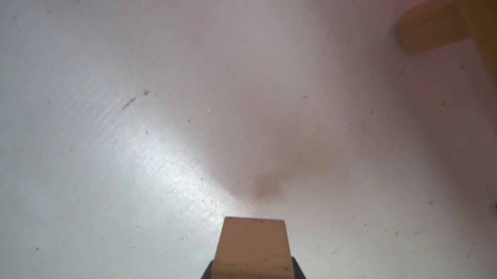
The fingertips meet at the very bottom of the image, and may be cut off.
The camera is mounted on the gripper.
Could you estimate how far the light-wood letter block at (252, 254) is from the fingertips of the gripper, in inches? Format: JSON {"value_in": 1.0}
